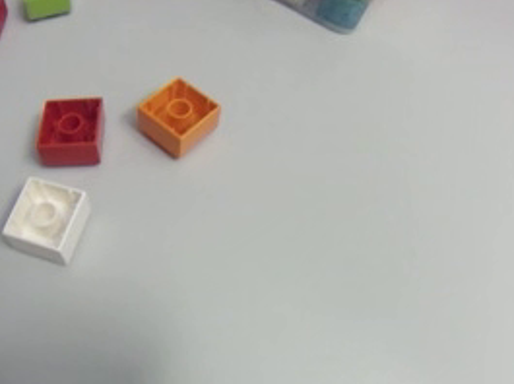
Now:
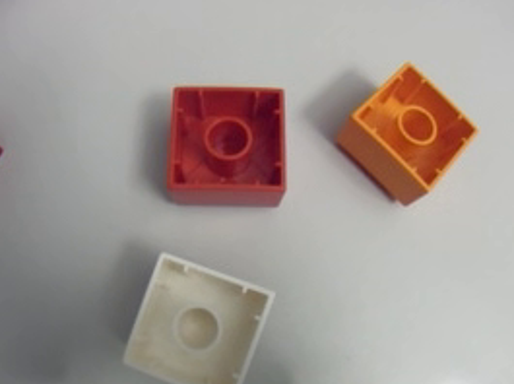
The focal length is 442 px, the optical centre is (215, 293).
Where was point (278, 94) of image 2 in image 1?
[99, 100]
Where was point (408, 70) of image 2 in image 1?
[177, 81]
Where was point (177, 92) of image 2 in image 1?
[47, 102]
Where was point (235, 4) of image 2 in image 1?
[93, 61]
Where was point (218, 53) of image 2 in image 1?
[78, 89]
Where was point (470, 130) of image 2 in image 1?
[214, 106]
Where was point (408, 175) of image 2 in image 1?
[173, 135]
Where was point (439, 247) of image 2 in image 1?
[206, 181]
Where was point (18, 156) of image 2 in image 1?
out of view
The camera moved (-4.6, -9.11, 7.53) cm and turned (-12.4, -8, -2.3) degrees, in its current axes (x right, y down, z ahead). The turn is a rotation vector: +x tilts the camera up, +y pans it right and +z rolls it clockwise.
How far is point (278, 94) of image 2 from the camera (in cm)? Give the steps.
Same point in image 1: (99, 100)
Lens distortion: too large to triangulate
Depth by eye ≈ 11.6 cm
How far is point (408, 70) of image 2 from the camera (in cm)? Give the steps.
Same point in image 1: (177, 81)
Lens distortion: too large to triangulate
Depth by eye ≈ 11.6 cm
